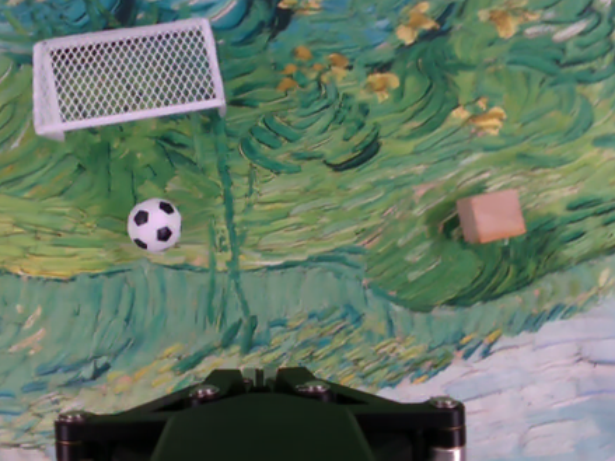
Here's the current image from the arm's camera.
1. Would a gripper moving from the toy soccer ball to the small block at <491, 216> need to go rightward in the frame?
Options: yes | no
yes
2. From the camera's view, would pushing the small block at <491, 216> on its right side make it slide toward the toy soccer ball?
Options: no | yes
yes
